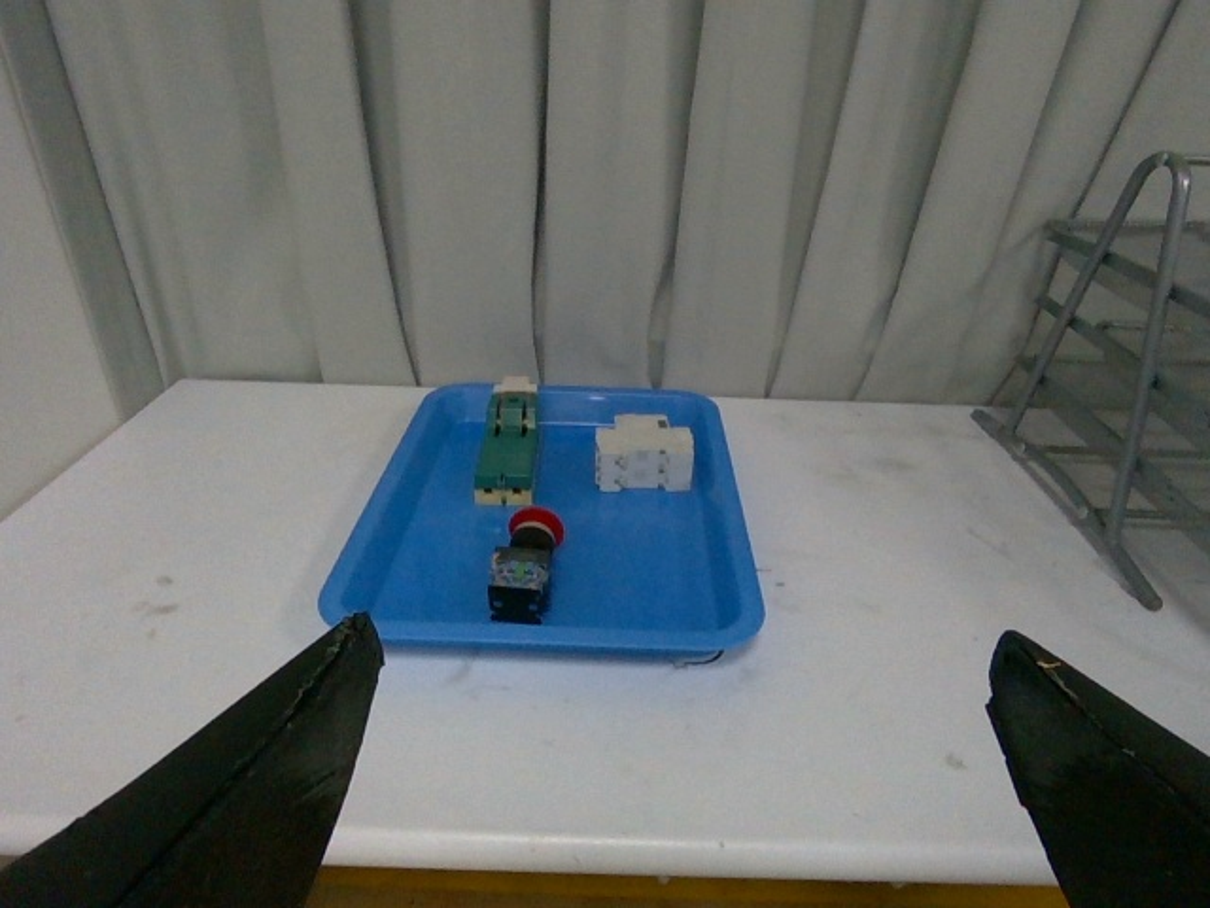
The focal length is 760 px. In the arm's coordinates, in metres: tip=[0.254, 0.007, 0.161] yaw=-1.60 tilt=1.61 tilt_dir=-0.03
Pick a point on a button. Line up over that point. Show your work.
Button: pixel (522, 566)
Where the gripper would land: below the image
Error right in the image ≈ -0.052 m
Error up in the image ≈ 0.306 m
Image right, in the arm's axes = (cos(yaw), sin(yaw)) = (cos(-1.60), sin(-1.60)) = (-0.029, -1.000)
Image up, in the arm's axes = (-sin(yaw), cos(yaw)) = (1.000, -0.029)
Move = error right × image right + error up × image up = -0.052 × (-0.029, -1.000) + 0.306 × (1.000, -0.029) = (0.308, 0.043) m
Goal = tip + move = (0.254, 0.007) + (0.308, 0.043) = (0.562, 0.050) m
Length of the move = √(0.308² + 0.043²) = 0.311 m
Lined up before moving (within 0.02 m)? 0.311 ≥ 0.02, so no
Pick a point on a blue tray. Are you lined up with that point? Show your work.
Blue tray: pixel (624, 585)
Where the gripper would land: below the image
Error right in the image ≈ 0.013 m
Error up in the image ≈ 0.329 m
Image right, in the arm's axes = (cos(yaw), sin(yaw)) = (cos(-1.60), sin(-1.60)) = (-0.029, -1.000)
Image up, in the arm's axes = (-sin(yaw), cos(yaw)) = (1.000, -0.029)
Move = error right × image right + error up × image up = 0.013 × (-0.029, -1.000) + 0.329 × (1.000, -0.029) = (0.329, -0.023) m
Goal = tip + move = (0.254, 0.007) + (0.329, -0.023) = (0.583, -0.016) m
Length of the move = √(0.329² + (-0.023)²) = 0.330 m
Lined up (within 0.02 m)? 0.330 ≥ 0.02, so no
